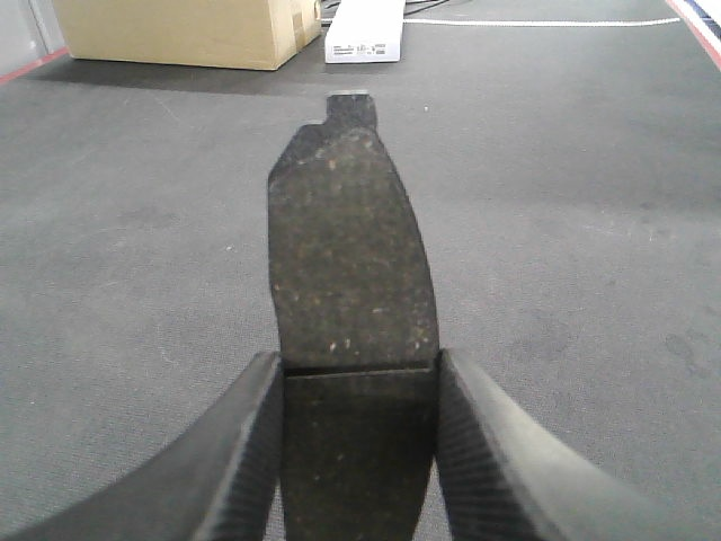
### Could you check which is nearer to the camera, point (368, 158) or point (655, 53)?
point (368, 158)

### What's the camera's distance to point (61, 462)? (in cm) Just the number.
38.5

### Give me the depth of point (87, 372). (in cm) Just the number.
44.9

